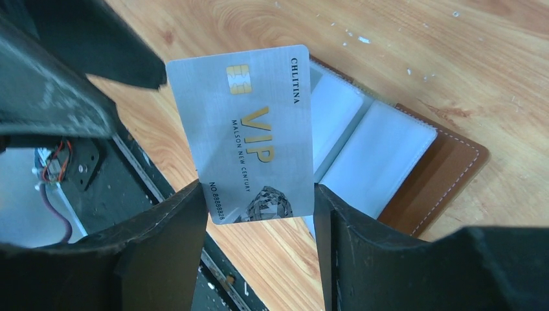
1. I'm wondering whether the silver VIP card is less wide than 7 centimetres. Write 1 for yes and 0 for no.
1
